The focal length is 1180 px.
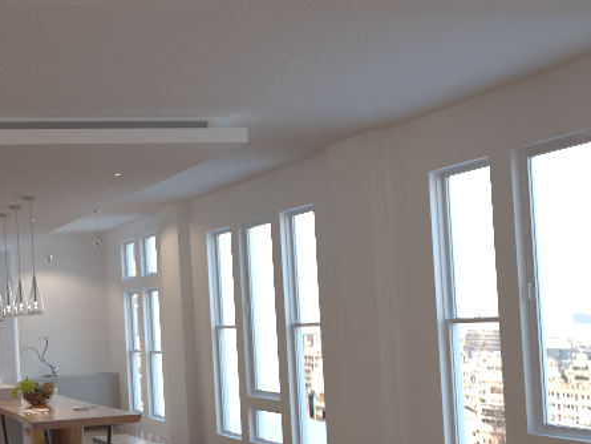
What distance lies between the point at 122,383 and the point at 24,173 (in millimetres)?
8109

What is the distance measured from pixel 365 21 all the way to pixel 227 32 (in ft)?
2.01

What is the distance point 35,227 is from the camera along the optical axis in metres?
12.8

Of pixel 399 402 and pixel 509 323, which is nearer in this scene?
pixel 509 323

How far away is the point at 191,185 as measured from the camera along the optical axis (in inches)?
445

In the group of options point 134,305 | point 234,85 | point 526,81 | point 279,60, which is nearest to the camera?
point 279,60

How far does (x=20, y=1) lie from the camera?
4.26 meters

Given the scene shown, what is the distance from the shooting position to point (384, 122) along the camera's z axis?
826 cm

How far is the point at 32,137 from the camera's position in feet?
22.7

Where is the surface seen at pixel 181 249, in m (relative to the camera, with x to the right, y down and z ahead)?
(-1.26, 0.30, 12.94)

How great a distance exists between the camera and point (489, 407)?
7586mm

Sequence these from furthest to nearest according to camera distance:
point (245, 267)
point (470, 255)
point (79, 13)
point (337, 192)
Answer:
1. point (245, 267)
2. point (337, 192)
3. point (470, 255)
4. point (79, 13)

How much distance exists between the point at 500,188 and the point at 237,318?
4.82 meters

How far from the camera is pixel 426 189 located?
8.11 meters

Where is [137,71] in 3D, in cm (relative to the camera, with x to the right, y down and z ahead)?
(-80, -76, 598)

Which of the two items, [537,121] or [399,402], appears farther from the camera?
[399,402]

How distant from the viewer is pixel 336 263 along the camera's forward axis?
915 centimetres

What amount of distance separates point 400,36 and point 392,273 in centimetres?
317

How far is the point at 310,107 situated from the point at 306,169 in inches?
101

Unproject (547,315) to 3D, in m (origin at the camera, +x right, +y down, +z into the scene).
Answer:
(1.45, 0.55, 7.00)

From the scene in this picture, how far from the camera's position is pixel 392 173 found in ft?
28.1

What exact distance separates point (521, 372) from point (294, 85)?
2173mm

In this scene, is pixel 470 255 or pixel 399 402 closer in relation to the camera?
pixel 470 255
